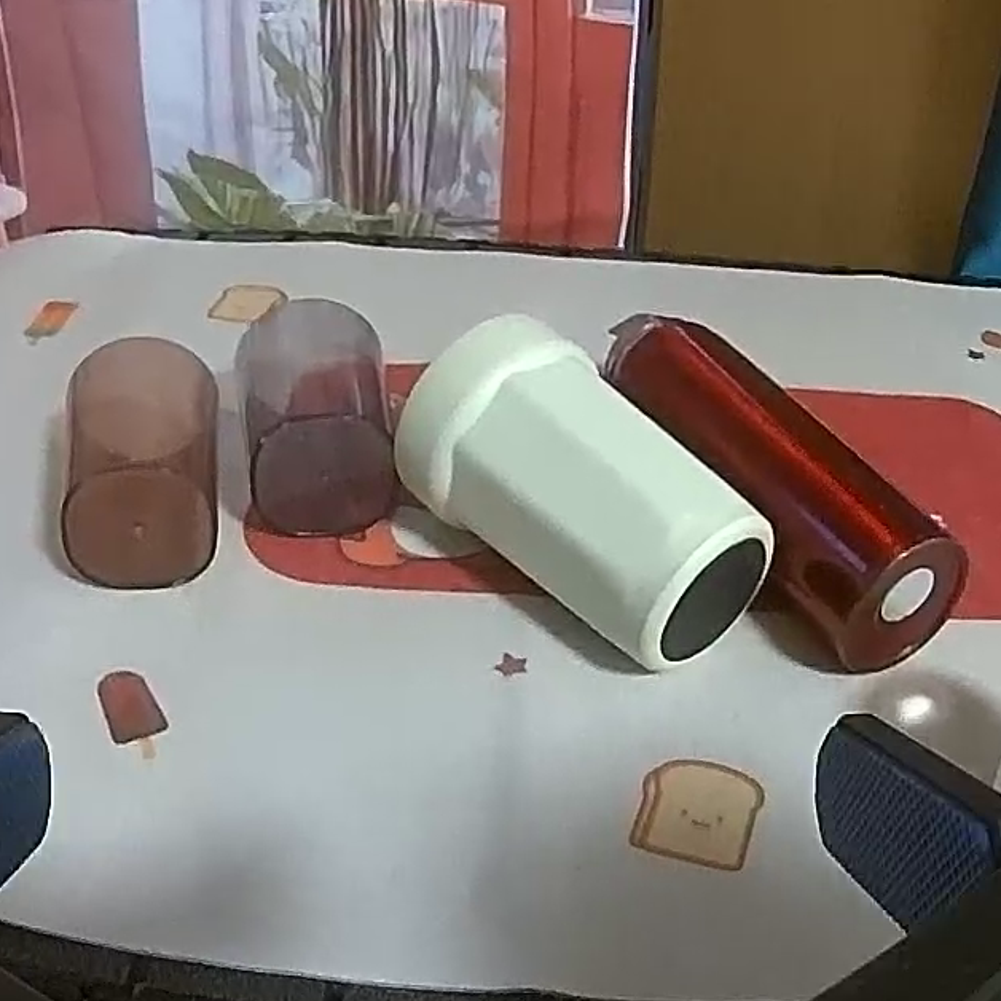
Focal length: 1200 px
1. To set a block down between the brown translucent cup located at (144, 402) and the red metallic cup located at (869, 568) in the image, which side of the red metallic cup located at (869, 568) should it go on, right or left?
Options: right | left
left
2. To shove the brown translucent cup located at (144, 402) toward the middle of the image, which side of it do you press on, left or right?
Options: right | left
left
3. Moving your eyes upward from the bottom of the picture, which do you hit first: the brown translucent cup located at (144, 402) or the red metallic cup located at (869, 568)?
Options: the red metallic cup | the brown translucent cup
the red metallic cup
